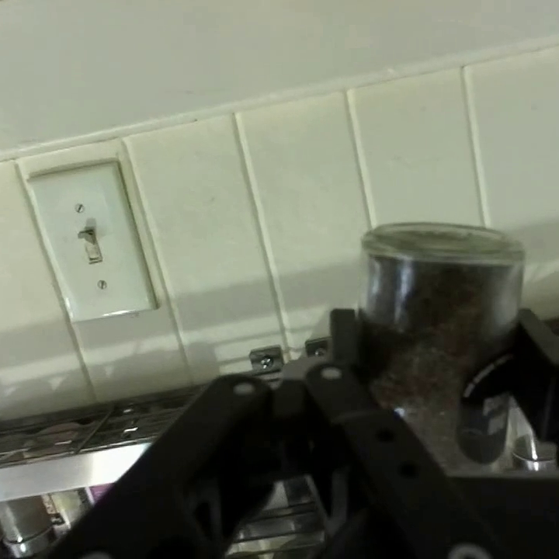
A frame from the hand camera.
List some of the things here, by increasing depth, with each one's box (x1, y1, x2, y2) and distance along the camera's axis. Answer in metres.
1. white light switch: [27, 162, 156, 321]; 0.429 m
2. metal wire rack: [227, 478, 325, 559]; 0.470 m

